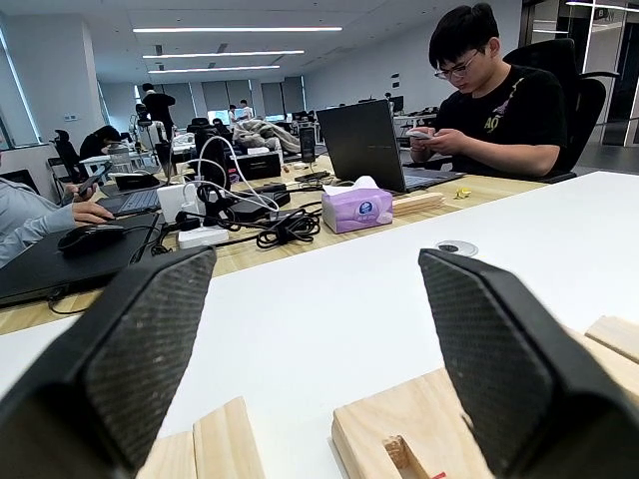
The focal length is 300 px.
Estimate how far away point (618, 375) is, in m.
0.212
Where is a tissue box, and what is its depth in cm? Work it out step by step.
Position in the image: (362, 209)
Endpoints: (322, 215), (391, 204)
Apparent size = sqrt((391 - 322)**2 + (215 - 204)**2) = 70 px
Physical size ~ 14.2 cm
Distance from the camera = focal length * physical size / apparent size = 300 * 14.2 / 70 = 60.9 cm
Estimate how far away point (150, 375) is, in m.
0.064
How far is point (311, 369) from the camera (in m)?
0.271
